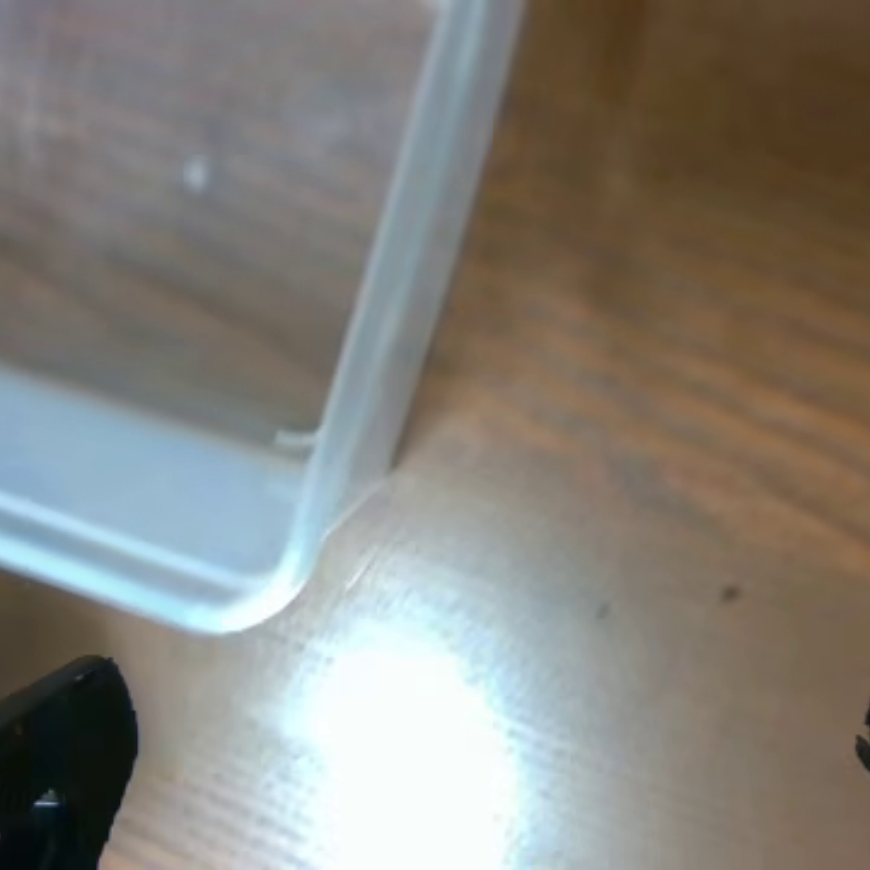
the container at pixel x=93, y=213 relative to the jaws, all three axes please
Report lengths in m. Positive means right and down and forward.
(-0.128, -0.031, 0.185)
